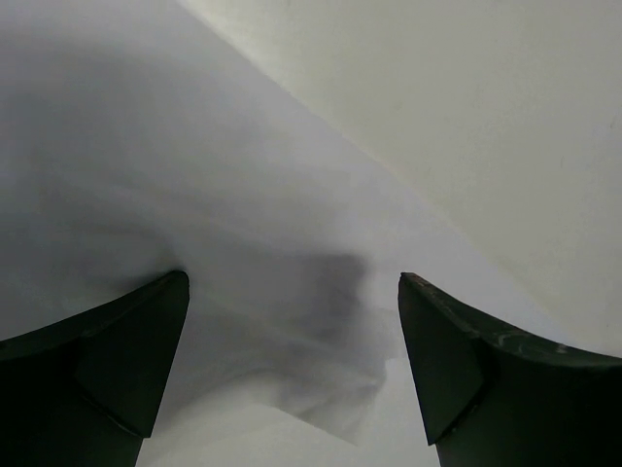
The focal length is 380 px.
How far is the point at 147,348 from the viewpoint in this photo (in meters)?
0.115

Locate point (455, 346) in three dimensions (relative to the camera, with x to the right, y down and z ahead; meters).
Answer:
(0.036, 0.026, 0.091)

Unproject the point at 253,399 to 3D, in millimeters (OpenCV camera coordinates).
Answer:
(-25, 80, 189)

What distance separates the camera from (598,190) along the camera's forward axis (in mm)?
272

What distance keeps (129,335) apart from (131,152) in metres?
0.062

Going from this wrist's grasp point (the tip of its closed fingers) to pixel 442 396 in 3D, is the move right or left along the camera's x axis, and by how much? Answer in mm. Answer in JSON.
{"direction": "right", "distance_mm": 42}

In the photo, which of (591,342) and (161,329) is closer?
(161,329)

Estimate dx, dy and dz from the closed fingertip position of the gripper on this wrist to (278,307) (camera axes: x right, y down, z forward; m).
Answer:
(-0.006, 0.016, 0.028)

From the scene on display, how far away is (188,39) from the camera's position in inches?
4.94

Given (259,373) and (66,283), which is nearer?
(66,283)

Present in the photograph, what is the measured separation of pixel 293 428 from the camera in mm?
209

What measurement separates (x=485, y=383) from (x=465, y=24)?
0.540ft

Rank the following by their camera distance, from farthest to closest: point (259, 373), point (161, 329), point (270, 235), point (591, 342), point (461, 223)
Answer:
point (591, 342)
point (461, 223)
point (259, 373)
point (270, 235)
point (161, 329)

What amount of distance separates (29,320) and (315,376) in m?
0.132

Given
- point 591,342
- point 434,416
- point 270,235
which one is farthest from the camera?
point 591,342

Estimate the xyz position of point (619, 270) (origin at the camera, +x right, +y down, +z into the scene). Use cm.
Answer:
(27.6, 2.9, 33.0)

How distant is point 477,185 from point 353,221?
3.25 inches

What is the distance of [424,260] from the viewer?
212 millimetres

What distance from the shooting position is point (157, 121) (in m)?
0.129

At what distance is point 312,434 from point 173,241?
0.143 metres

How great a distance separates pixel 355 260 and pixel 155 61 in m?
0.120

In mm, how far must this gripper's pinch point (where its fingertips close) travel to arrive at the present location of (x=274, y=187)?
38

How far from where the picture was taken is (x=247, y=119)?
143mm

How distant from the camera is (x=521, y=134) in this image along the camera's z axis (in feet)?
0.706

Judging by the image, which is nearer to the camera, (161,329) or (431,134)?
(161,329)

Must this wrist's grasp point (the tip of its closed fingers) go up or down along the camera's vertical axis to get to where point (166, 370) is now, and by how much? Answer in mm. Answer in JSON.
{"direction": "down", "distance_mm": 29}

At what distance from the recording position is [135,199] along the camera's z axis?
13.5 centimetres
